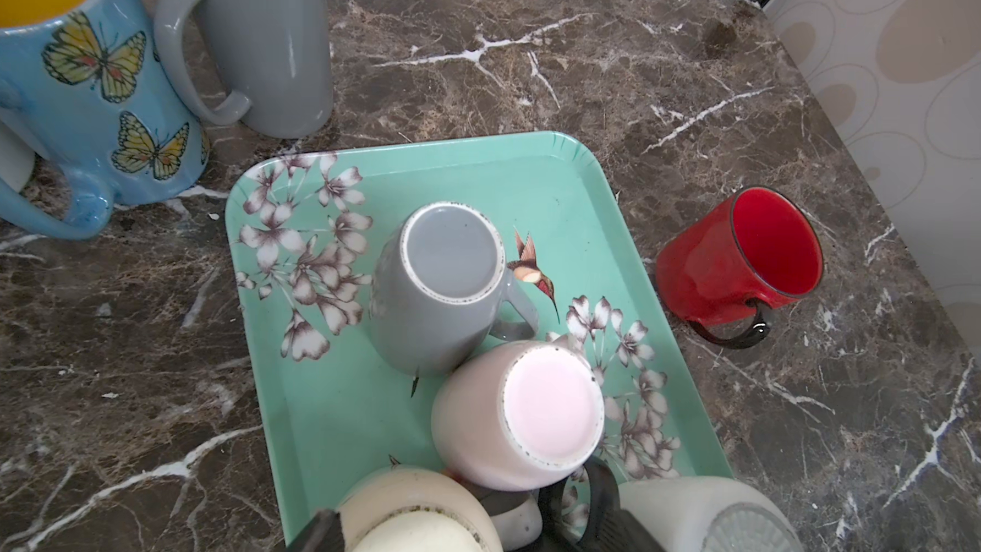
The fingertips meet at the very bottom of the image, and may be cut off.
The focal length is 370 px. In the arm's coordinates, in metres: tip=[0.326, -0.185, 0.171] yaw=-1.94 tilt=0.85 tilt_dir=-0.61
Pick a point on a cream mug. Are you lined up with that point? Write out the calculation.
Cream mug: pixel (519, 414)
Going straight down, the gripper lands at: (434, 506)
Error right in the picture ≈ 0.035 m
Error up in the picture ≈ 0.034 m
Picture right, in the arm's axes = (cos(yaw), sin(yaw)) = (cos(-1.94), sin(-1.94)) = (-0.361, -0.933)
Picture up, in the arm's axes = (-sin(yaw), cos(yaw)) = (0.933, -0.361)
Move = error right · picture right + error up · picture up = 0.035 · (-0.361, -0.933) + 0.034 · (0.933, -0.361) = (0.019, -0.045) m
Goal = tip + move = (0.326, -0.185) + (0.019, -0.045) = (0.345, -0.230) m
Length of the move = √(0.019² + (-0.045)²) = 0.049 m
Lined up (within 0.02 m)? 0.049 ≥ 0.02, so no
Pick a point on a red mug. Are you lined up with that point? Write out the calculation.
Red mug: pixel (743, 261)
Going straight down, the gripper lands at: (434, 506)
Error right in the picture ≈ 0.217 m
Error up in the picture ≈ 0.140 m
Picture right, in the arm's axes = (cos(yaw), sin(yaw)) = (cos(-1.94), sin(-1.94)) = (-0.361, -0.933)
Picture up, in the arm's axes = (-sin(yaw), cos(yaw)) = (0.933, -0.361)
Move = error right · picture right + error up · picture up = 0.217 · (-0.361, -0.933) + 0.140 · (0.933, -0.361) = (0.052, -0.253) m
Goal = tip + move = (0.326, -0.185) + (0.052, -0.253) = (0.378, -0.438) m
Length of the move = √(0.052² + (-0.253)²) = 0.258 m
Lined up (within 0.02 m)? 0.258 ≥ 0.02, so no
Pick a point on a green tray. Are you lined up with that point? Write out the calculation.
Green tray: pixel (343, 416)
Going straight down, the gripper lands at: (434, 506)
Error right in the picture ≈ -0.045 m
Error up in the picture ≈ 0.042 m
Picture right, in the arm's axes = (cos(yaw), sin(yaw)) = (cos(-1.94), sin(-1.94)) = (-0.361, -0.933)
Picture up, in the arm's axes = (-sin(yaw), cos(yaw)) = (0.933, -0.361)
Move = error right · picture right + error up · picture up = -0.045 · (-0.361, -0.933) + 0.042 · (0.933, -0.361) = (0.055, 0.027) m
Goal = tip + move = (0.326, -0.185) + (0.055, 0.027) = (0.381, -0.158) m
Length of the move = √(0.055² + 0.027²) = 0.061 m
Lined up (within 0.02 m)? 0.061 ≥ 0.02, so no
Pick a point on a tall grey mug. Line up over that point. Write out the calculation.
Tall grey mug: pixel (263, 31)
Going straight down, the gripper lands at: (434, 506)
Error right in the picture ≈ -0.106 m
Error up in the picture ≈ 0.235 m
Picture right, in the arm's axes = (cos(yaw), sin(yaw)) = (cos(-1.94), sin(-1.94)) = (-0.361, -0.933)
Picture up, in the arm's axes = (-sin(yaw), cos(yaw)) = (0.933, -0.361)
Move = error right · picture right + error up · picture up = -0.106 · (-0.361, -0.933) + 0.235 · (0.933, -0.361) = (0.258, 0.014) m
Goal = tip + move = (0.326, -0.185) + (0.258, 0.014) = (0.584, -0.171) m
Length of the move = √(0.258² + 0.014²) = 0.258 m
Lined up to begin with (within 0.02 m)? 0.258 ≥ 0.02, so no
